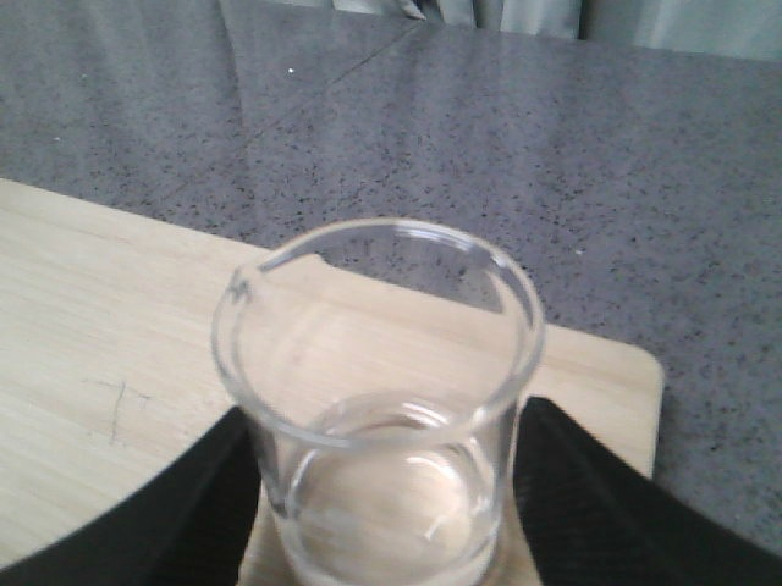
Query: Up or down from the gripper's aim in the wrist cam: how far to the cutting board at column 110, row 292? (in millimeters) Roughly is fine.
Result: up by 1
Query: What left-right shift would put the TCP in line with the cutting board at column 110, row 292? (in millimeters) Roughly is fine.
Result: left by 89
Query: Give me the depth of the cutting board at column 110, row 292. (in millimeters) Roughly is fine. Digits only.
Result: 189
